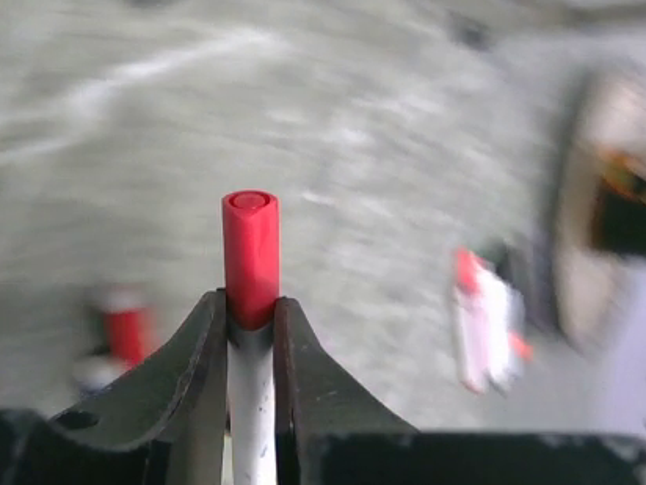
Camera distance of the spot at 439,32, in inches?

13.8 in

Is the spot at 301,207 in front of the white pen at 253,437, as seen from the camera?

No

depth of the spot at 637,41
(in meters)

0.652 m

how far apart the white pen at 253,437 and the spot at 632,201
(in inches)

18.2 in

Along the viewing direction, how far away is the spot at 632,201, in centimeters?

52.1 cm

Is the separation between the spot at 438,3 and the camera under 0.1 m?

No

